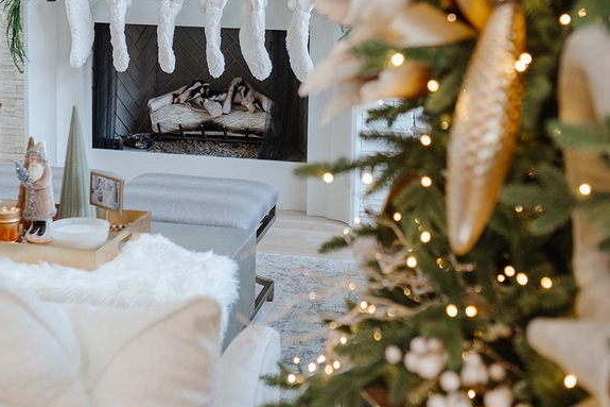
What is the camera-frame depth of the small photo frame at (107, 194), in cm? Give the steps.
Edge pixels: (106, 173), (106, 209)
Real span across the view ≈ 9.9 cm
Apparent span = 209 - 173 = 36 px
Focal length ≈ 880 px
Distance from the camera = focal length · real span / apparent span = 880 · 9.9 / 36 = 242.0 cm
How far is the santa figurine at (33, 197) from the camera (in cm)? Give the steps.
Edge pixels: (31, 136), (42, 243)
Real span across the view ≈ 27.8 cm
Apparent span = √((42 - 31)² + (243 - 136)²) = 108 px
Distance from the camera = focal length · real span / apparent span = 880 · 27.8 / 108 = 226.5 cm
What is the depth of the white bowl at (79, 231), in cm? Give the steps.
Edge pixels: (49, 232), (109, 232)
Real span across the view ≈ 15.0 cm
Apparent span = 109 - 49 = 60 px
Distance from the camera = focal length · real span / apparent span = 880 · 15.0 / 60 = 220.0 cm
